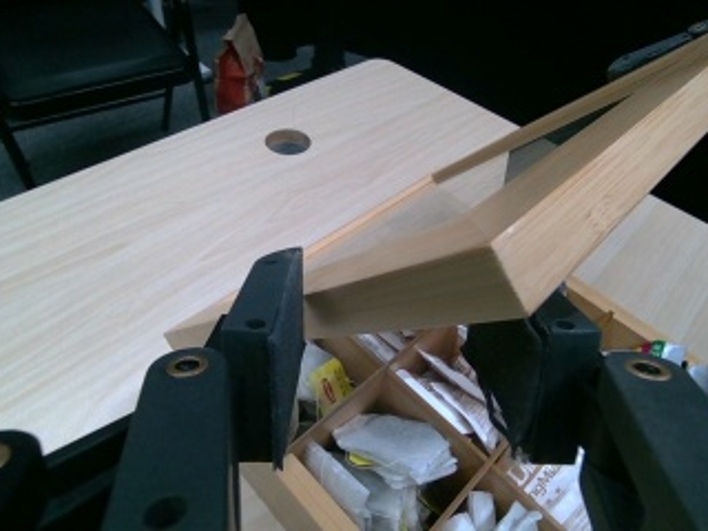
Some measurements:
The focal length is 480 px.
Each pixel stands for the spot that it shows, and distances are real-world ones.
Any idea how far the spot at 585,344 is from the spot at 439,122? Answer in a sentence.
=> The segment joining the spot at 585,344 and the spot at 439,122 has a length of 0.543 meters.
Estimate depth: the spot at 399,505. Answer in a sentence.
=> The distance between the lens and the spot at 399,505 is 0.230 meters.
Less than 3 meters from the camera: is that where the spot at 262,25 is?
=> Yep.
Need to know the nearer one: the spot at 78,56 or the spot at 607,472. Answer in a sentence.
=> Comparing the spot at 78,56 and the spot at 607,472, the smaller distance from the camera belongs to the spot at 607,472.
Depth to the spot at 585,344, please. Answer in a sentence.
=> The range from the camera to the spot at 585,344 is 0.075 meters.
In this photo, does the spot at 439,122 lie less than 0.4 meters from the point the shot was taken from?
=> Nope.
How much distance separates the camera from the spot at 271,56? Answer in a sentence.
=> The distance between the camera and the spot at 271,56 comes out to 1.702 meters.
